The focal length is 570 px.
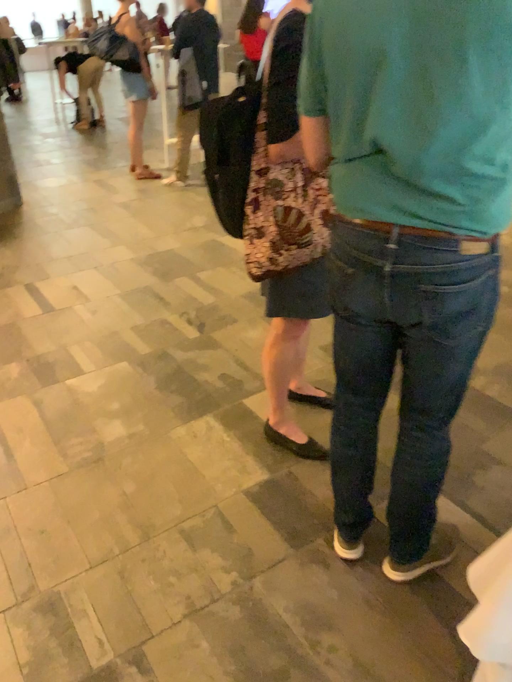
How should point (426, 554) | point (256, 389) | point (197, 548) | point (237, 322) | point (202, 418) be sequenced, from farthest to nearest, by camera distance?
point (237, 322) → point (256, 389) → point (202, 418) → point (197, 548) → point (426, 554)

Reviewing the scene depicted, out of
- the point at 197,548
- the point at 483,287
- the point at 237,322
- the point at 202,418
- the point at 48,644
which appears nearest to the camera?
the point at 483,287

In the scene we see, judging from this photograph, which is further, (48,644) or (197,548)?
(197,548)

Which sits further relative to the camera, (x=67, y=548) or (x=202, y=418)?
(x=202, y=418)

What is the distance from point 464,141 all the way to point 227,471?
4.48 ft

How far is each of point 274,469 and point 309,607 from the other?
538 millimetres

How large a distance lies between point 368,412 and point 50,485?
3.80 ft

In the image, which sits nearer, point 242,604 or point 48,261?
point 242,604

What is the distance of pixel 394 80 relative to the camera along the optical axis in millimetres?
1025

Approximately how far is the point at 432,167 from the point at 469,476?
4.15 feet

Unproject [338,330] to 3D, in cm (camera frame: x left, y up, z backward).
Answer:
(-21, 1, -144)

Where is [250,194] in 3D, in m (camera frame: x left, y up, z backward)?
(0.01, 0.39, -1.60)

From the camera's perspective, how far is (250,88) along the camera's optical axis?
1497mm

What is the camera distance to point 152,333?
2850 mm

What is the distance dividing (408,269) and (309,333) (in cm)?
103

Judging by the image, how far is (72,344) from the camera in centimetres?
278

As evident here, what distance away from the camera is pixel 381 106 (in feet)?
3.49

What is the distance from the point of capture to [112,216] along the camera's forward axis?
14.8 ft

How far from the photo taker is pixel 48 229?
4.28m

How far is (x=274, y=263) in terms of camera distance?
1628 millimetres

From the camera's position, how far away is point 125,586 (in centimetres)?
161

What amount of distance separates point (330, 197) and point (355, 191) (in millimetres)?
78

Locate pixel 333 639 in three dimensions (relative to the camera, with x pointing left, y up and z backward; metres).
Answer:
(-0.20, -0.79, -1.47)
